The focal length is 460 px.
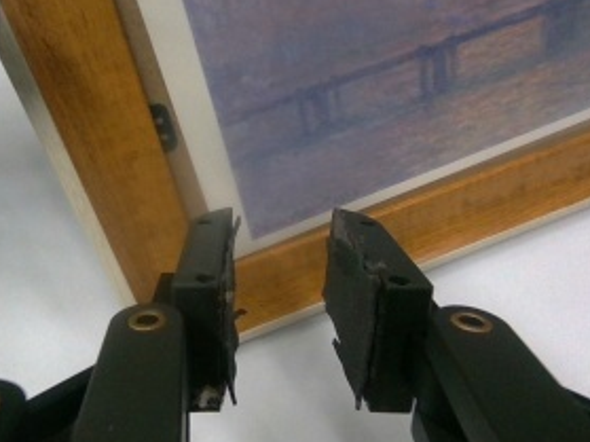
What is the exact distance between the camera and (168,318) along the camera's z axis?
6.8cm

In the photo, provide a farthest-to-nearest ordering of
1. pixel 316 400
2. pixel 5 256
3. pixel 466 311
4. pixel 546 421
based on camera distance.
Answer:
pixel 5 256 → pixel 316 400 → pixel 466 311 → pixel 546 421

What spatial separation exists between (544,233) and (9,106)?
276mm

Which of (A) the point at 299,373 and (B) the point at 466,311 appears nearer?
(B) the point at 466,311

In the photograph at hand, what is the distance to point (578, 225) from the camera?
7.90 inches

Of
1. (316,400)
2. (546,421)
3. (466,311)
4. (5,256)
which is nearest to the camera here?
(546,421)

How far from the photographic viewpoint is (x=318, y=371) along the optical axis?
16.1 centimetres

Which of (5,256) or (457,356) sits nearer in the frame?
(457,356)

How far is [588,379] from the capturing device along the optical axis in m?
0.16

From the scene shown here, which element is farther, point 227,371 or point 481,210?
point 481,210

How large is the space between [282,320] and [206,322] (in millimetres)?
98

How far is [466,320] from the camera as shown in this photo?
0.245 ft

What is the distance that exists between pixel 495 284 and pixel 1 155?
0.24 metres

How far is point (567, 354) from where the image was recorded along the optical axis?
0.552ft

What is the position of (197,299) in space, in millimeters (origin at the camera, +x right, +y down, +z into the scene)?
(-16, 13, 72)

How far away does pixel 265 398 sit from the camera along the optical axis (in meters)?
0.15

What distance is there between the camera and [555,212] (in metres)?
0.20

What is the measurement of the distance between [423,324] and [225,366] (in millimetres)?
34

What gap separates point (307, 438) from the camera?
0.15m

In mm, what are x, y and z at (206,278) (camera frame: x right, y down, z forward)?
(-15, 10, 76)

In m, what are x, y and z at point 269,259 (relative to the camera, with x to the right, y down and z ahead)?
(-0.009, 0.013, 0.161)

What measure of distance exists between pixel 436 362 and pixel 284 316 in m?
0.10
